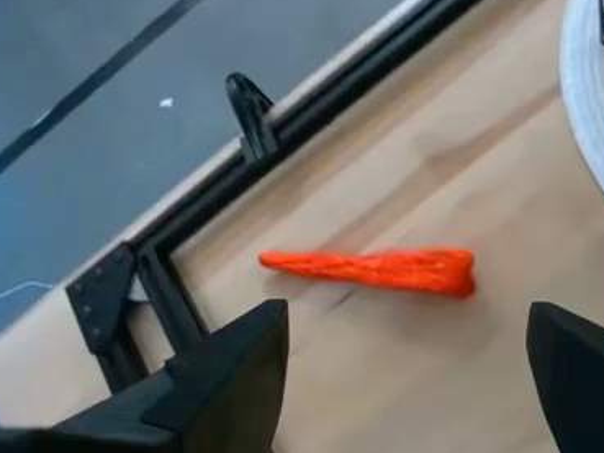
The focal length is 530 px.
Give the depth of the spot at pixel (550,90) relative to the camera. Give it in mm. 327
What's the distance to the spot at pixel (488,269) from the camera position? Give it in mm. 311
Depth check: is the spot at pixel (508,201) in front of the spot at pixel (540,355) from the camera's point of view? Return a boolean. false
